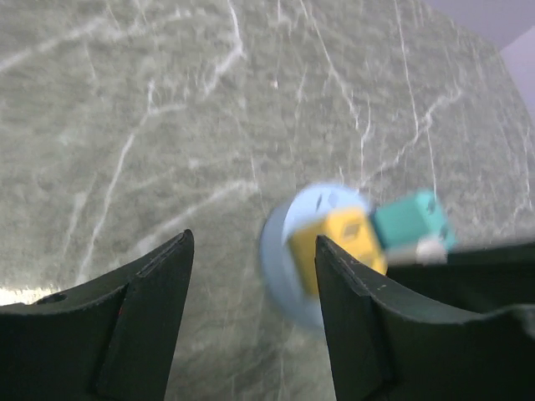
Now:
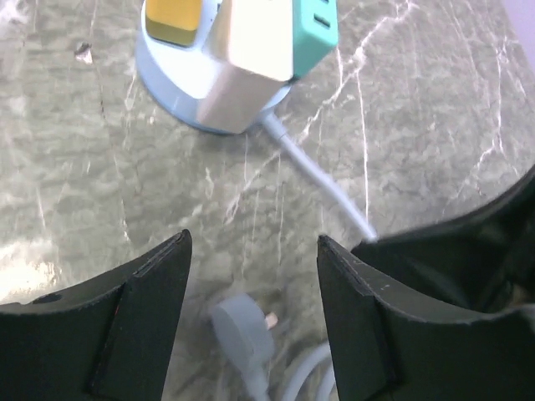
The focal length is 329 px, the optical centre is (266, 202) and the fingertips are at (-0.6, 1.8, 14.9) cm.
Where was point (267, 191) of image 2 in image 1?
[375, 192]
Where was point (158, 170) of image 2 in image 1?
[313, 160]
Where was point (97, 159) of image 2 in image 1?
[281, 144]
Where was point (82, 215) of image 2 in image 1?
[273, 175]
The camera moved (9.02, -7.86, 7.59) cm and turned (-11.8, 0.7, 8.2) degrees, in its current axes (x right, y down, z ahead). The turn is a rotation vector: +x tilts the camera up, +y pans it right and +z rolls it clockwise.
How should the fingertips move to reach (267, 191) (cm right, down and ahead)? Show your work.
Match in image 1: (375, 192)
Lens distortion: small
Without the rotation = (375, 192) rotated by (11.8, -0.7, -8.2) degrees = (367, 107)
Disparity in x = 367 - 267 = 100 px
Pixels from centre = 367 - 266 = 101 px
Depth = (focal length × move right - pixels from centre × move ahead) / disparity = (329 × 9.02 - 101 × 7.59) / 100 = (2967.58 - 766.59) / 100 = 2200.99 / 100 = 22.0 cm
Right of the camera = (x - centre x) × depth / focal length = (267 - 266) × 22.0 / 329 = 0.1 cm
Down from the camera = (y - centre y) × depth / focal length = (191 - 202) × 22.0 / 329 = -0.7 cm
Offset = (right, down, depth) - fingertips = (0.1, -0.7, 22.0) - (-0.6, 1.8, 14.9) = (0.7, -2.5, 7.1) cm
Between the fingers? no
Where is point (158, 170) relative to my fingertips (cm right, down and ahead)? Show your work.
Match in image 1: (313, 160)
Lens distortion: small
Without the rotation = (313, 160) rotated by (11.8, -0.7, -8.2) degrees = (299, 82)
Disparity in x = 299 - 158 = 141 px
Pixels from centre = 299 - 266 = 33 px
Depth = (focal length × move right - pixels from centre × move ahead) / disparity = (329 × 9.02 - 33 × 7.59) / 141 = (2967.58 - 250.47) / 141 = 2717.11 / 141 = 19.3 cm
Right of the camera = (x - centre x) × depth / focal length = (158 - 266) × 19.3 / 329 = -6.3 cm
Down from the camera = (y - centre y) × depth / focal length = (170 - 202) × 19.3 / 329 = -1.9 cm
Offset = (right, down, depth) - fingertips = (-6.3, -1.9, 19.3) - (-0.6, 1.8, 14.9) = (-5.7, -3.7, 4.4) cm
Between the fingers? no
